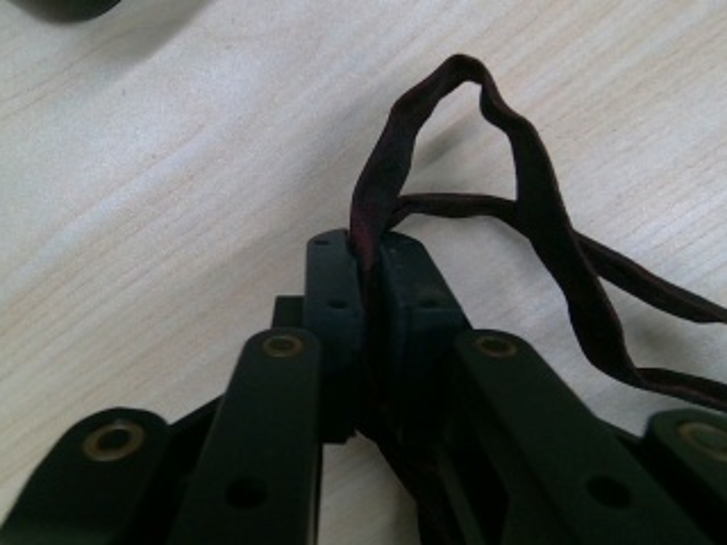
Straight-line distance, the surface at (389, 96) to the surface at (573, 298): 0.06 m.
The distance of the surface at (507, 273) from the surface at (328, 85) is about 0.06 m.
Measured from the camera, the surface at (362, 26) is 0.11 m away.
The direct distance between the surface at (521, 239) and the surface at (437, 312) works out to 0.05 m.
Relative to the camera, the surface at (507, 273) sits at a depth of 0.11 m.
From the viewpoint, the surface at (328, 85) is farther than the surface at (437, 312) by approximately 0.03 m.
